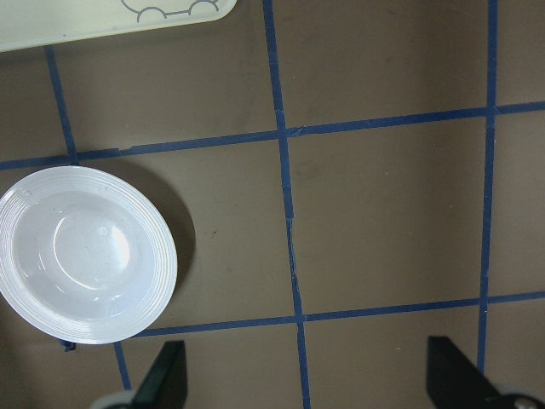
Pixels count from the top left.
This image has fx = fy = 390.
Between the plate at pixel (x=84, y=254) and pixel (x=186, y=166), the distance is 17.0 cm.
Seen from the camera, the plate at pixel (x=84, y=254) lies at a depth of 48.6 cm.
From the viewpoint of this photo, pixel (x=38, y=88) is 44.1 cm away.
The z-distance from the camera to pixel (x=261, y=14) is 42.1 cm.
The distance between the lens and pixel (x=94, y=227) is 47.6 cm.
